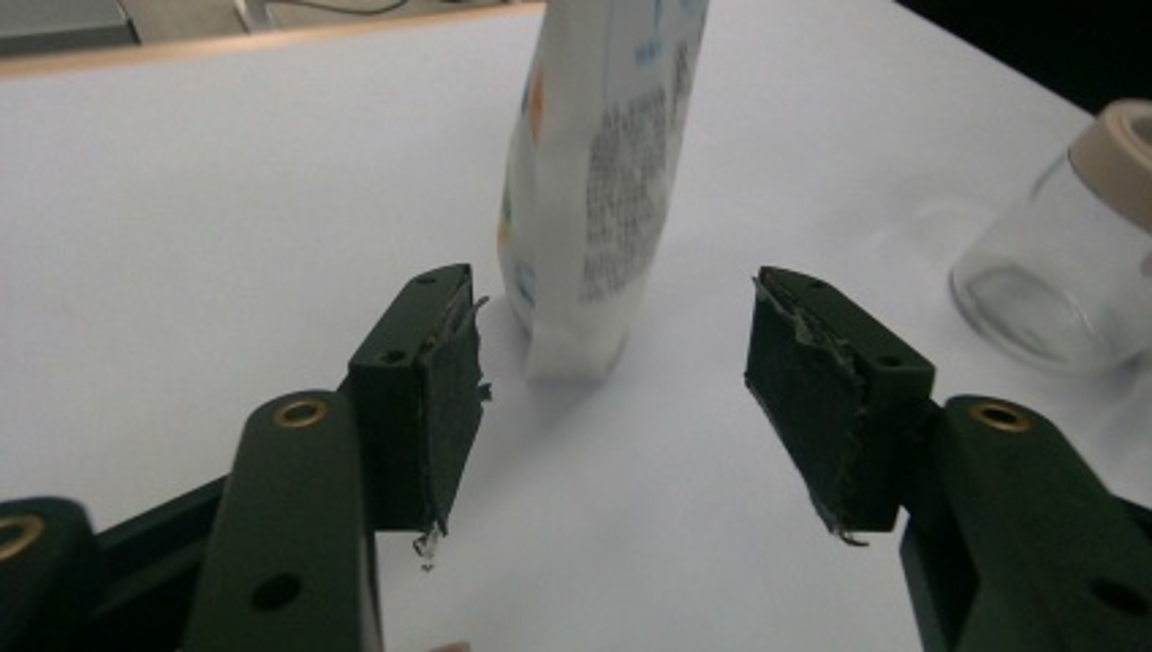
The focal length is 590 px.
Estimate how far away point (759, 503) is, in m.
0.20
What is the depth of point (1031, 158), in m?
0.40
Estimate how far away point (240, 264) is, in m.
0.23
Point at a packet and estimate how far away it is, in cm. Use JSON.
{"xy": [599, 134], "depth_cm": 13.7}
